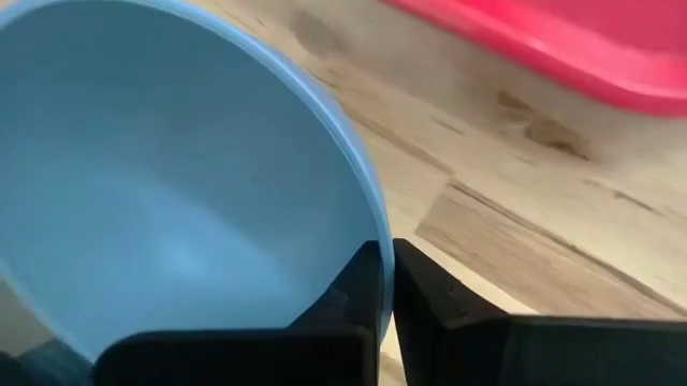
> what is distance of pixel <32, 147> to the camera
1) 2.8 inches
2) 8.7 inches
3) 4.9 inches
4) 15.4 inches
3
> Of the two, pixel <288, 216> and pixel <551, 249>, which one is farther back?
1) pixel <551, 249>
2) pixel <288, 216>
1
> Find the distance between pixel <443, 115> and pixel <551, 249>.
1) 3.4 inches
2) 9.8 inches
3) 6.9 inches
4) 4.9 inches
1
> Work out whether pixel <443, 115> or pixel <507, 48> is the more distant one.
1) pixel <443, 115>
2) pixel <507, 48>
1
> If I'm looking through this camera, how far away is pixel <656, 273>?
1) 19.5 inches
2) 34.0 inches
3) 6.5 inches
4) 11.2 inches
3
> Report the depth value at pixel <607, 154>.
1) 10.9 inches
2) 3.5 inches
3) 6.2 inches
3
> Using depth, how far is pixel <607, 154> from pixel <32, 147>?
1) 17.4 inches
2) 9.1 inches
2
